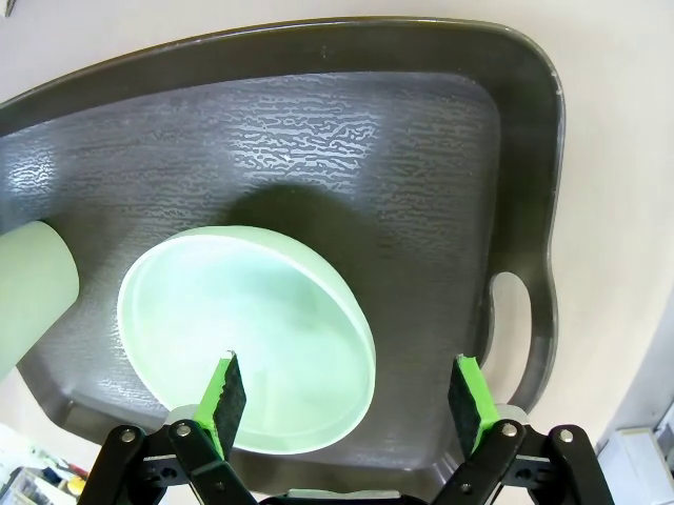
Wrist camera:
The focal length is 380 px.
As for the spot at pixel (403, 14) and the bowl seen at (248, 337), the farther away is the bowl seen at (248, 337).
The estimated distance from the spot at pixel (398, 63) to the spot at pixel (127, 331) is 16 centimetres.
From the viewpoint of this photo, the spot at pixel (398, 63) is 14 centimetres away.
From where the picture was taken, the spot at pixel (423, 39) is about 12 centimetres away.
